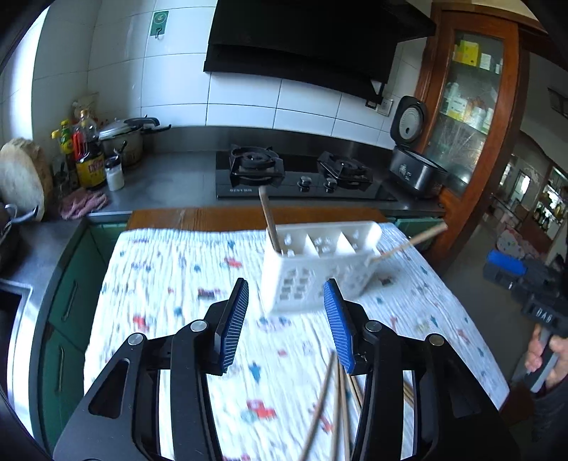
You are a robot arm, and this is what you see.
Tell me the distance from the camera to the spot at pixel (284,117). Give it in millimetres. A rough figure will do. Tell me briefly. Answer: The spot at pixel (284,117) is at a depth of 980mm.
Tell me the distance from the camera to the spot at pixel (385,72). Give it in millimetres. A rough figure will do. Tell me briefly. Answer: The spot at pixel (385,72) is at a depth of 832mm.
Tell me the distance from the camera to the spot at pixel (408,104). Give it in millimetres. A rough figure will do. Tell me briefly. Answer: The spot at pixel (408,104) is at a depth of 884mm.
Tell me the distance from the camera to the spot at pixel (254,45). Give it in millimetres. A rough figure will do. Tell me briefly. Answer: The spot at pixel (254,45) is at a depth of 642mm.
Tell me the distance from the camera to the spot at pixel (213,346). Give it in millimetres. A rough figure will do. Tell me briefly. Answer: The spot at pixel (213,346) is at a depth of 70mm.
